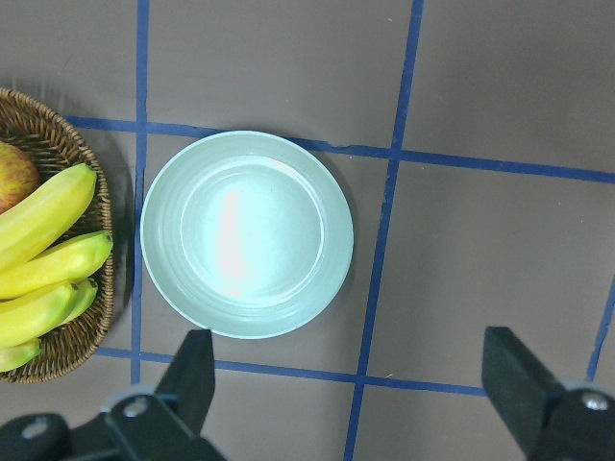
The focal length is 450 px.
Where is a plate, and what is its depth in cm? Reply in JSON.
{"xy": [246, 221], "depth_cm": 43.1}
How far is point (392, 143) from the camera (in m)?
0.42
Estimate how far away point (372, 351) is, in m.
0.47
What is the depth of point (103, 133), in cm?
42.0
